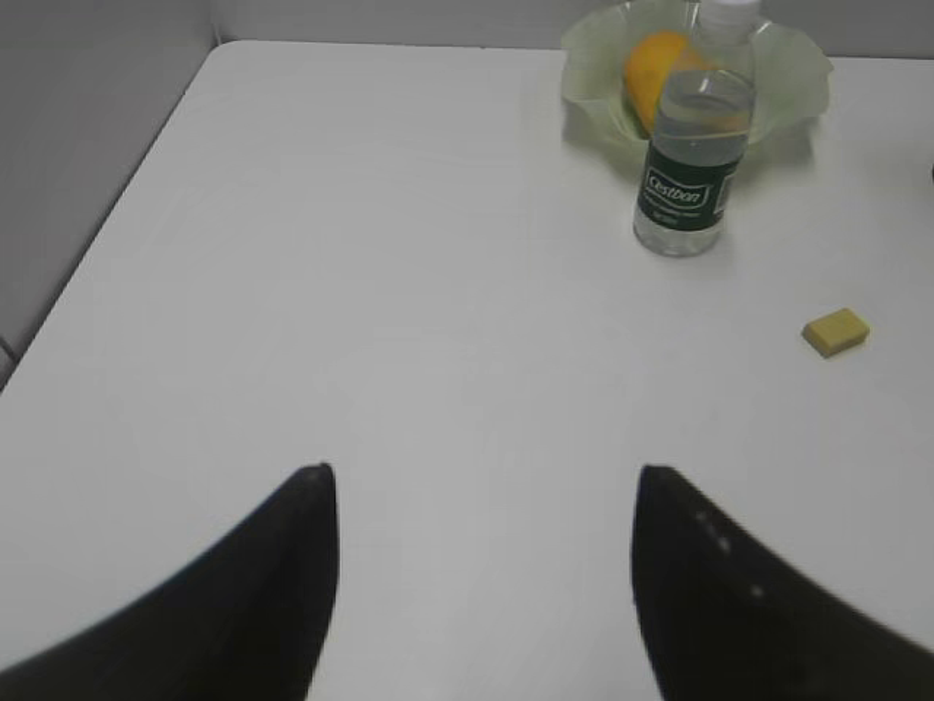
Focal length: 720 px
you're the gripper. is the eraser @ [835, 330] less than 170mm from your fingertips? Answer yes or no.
No.

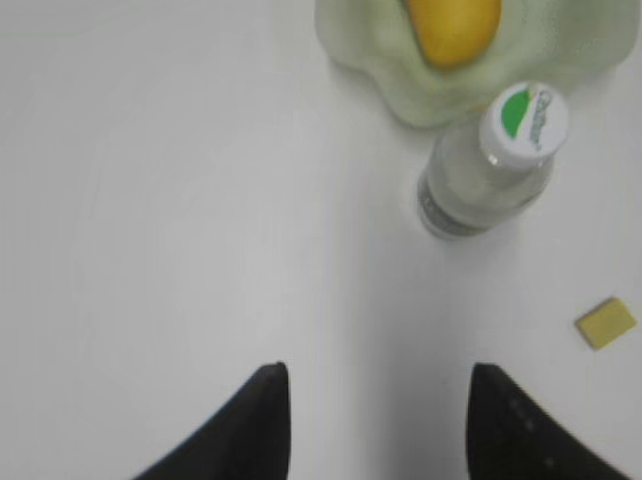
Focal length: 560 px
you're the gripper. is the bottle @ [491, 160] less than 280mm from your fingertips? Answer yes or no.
Yes.

